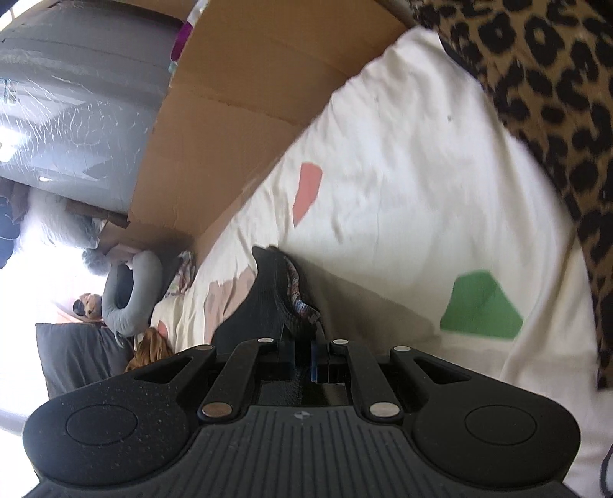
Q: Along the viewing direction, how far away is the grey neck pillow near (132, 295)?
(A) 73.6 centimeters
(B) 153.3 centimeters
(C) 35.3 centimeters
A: A
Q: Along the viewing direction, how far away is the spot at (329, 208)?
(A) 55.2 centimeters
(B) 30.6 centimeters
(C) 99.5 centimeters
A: B
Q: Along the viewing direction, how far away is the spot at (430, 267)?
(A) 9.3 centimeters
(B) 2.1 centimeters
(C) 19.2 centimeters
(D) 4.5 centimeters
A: C
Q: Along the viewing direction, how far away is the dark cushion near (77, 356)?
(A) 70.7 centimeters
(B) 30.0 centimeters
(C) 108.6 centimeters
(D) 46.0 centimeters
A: A
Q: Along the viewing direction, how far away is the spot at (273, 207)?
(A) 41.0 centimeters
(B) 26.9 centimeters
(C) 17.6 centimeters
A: A
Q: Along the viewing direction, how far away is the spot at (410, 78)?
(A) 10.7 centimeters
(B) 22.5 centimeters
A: B
